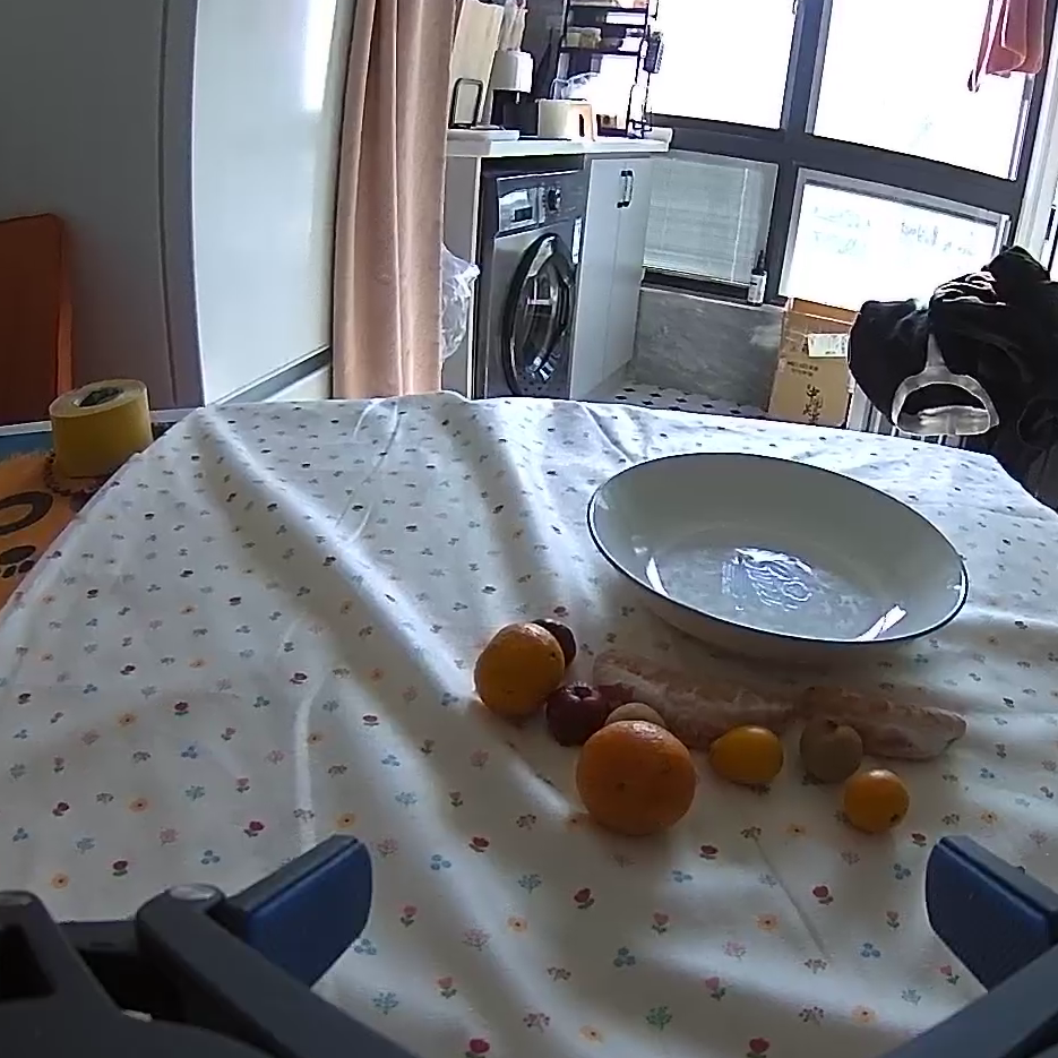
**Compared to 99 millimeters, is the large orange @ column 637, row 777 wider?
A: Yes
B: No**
B

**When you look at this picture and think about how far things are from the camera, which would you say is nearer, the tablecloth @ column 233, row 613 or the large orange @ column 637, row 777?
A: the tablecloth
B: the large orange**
B

